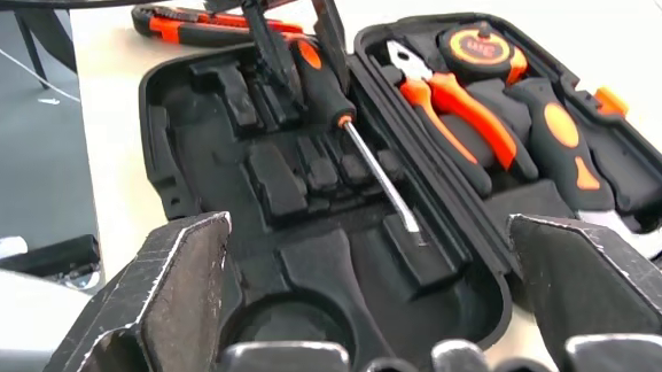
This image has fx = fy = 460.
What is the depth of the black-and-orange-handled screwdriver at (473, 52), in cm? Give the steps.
Actual span ≈ 6.1 cm
Edges: (441, 52), (522, 52)
Span in the image = 522 − 441 = 81 px
Distance = focal length × actual span ÷ span in the image = 460 × 6.1 ÷ 81 = 34.6 cm
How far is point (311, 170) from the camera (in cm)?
25.8
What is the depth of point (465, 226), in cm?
23.5
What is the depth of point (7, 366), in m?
0.361
